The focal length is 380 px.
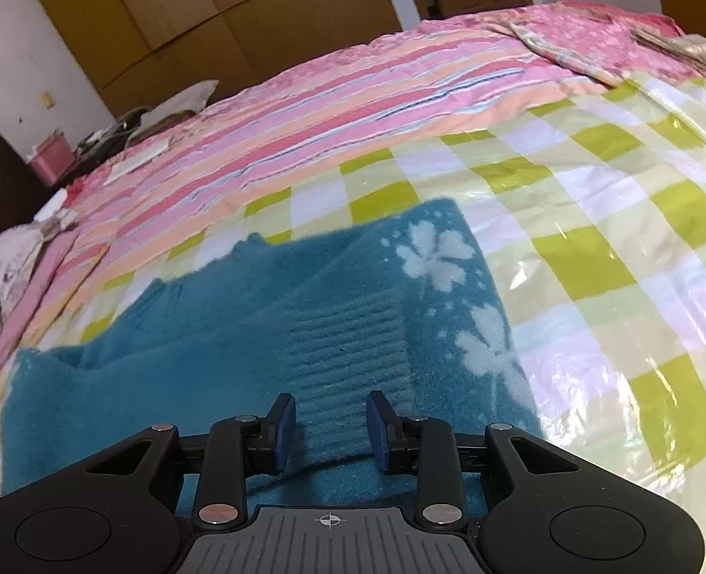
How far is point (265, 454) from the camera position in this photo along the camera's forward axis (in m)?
0.087

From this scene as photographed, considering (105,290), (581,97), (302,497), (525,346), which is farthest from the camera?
(105,290)

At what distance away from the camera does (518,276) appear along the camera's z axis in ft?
0.706

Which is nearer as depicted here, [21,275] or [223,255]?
[223,255]

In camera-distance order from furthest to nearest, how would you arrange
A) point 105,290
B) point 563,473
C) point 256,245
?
point 105,290 > point 256,245 > point 563,473

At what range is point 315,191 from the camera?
0.368m

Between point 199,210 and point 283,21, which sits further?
point 283,21

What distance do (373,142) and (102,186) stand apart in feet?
2.760

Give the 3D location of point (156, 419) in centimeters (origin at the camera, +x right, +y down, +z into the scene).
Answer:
(-11.7, 7.8, 19.6)

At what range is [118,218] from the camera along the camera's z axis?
2.106ft

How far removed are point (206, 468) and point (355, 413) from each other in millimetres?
97

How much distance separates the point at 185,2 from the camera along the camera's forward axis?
4.609 ft

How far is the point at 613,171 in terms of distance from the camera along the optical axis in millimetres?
246

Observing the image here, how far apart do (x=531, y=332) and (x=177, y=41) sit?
7.021 ft

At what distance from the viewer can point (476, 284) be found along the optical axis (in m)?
0.190

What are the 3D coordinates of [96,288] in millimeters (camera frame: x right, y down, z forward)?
(-354, -3, 444)

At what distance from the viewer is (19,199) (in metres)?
0.893

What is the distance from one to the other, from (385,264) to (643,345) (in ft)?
0.509

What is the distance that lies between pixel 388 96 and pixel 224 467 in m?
0.549

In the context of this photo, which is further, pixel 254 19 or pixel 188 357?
pixel 254 19

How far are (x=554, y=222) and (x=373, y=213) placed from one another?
0.140 m

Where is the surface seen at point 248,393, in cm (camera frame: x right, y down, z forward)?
(-5.4, 5.5, 18.8)

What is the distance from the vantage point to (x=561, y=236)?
227mm
